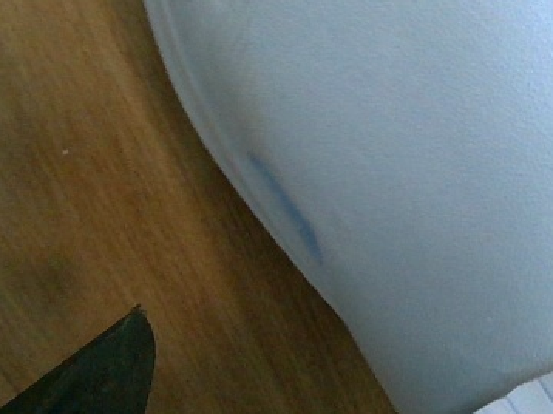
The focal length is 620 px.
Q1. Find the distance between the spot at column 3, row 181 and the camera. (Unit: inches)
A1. 5.4 in

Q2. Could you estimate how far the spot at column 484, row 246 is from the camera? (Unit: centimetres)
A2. 7.8 cm

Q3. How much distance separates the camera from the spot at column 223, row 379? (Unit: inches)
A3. 5.8 in

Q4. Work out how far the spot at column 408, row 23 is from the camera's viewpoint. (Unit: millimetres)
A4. 79 mm

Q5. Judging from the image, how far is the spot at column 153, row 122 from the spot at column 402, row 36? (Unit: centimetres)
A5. 6.7 cm

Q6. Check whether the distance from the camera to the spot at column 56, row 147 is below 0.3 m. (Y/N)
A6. Y

